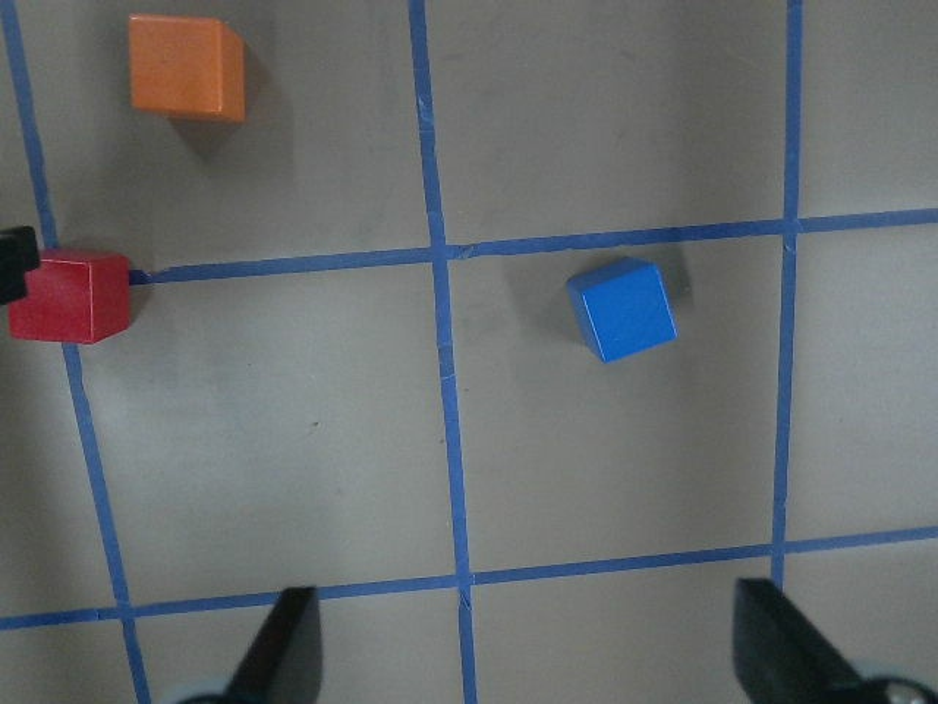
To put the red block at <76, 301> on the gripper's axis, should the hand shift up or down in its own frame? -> Up.
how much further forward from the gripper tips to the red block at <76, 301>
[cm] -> Approx. 23.9 centimeters.
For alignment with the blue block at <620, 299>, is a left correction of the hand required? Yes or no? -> No.
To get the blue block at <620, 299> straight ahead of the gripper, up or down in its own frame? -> Up.
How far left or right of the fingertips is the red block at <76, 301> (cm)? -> Left by 24.3 centimeters.
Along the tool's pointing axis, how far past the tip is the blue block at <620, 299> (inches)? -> Approx. 10.3 inches.
